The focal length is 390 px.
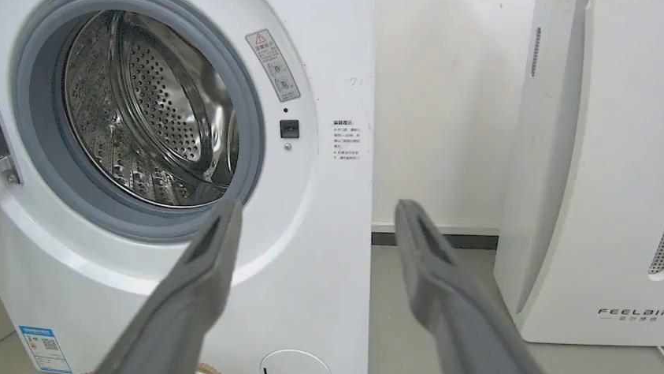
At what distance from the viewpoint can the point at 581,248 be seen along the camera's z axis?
0.641 m

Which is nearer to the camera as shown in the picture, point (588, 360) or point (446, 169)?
point (588, 360)

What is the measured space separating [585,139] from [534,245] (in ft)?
0.740

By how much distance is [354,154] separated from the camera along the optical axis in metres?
0.441

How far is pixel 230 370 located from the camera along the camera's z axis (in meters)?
0.609

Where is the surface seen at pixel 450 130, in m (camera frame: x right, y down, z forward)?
(0.285, -0.136, 0.944)

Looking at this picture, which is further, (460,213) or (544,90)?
(460,213)

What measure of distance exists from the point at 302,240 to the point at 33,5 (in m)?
0.427

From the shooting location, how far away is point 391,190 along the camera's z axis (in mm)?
1021

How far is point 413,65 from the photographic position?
35.35 inches

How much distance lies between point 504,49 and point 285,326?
0.740 m

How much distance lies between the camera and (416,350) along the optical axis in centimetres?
75.9

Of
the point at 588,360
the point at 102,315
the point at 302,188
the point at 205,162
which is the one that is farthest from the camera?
the point at 205,162

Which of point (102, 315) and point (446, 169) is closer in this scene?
point (102, 315)

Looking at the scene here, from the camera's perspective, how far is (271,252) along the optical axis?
520mm

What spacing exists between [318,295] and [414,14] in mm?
653

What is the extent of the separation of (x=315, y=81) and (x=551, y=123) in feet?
1.367

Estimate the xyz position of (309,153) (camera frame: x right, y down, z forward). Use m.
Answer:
(-0.027, -0.040, 0.463)

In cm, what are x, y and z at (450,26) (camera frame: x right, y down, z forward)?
(26.0, -35.2, 85.9)

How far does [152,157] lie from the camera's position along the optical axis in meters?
0.872

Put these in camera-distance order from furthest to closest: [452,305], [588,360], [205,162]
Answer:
[205,162] > [588,360] > [452,305]

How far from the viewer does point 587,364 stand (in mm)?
719

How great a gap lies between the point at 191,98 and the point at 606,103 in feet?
2.460
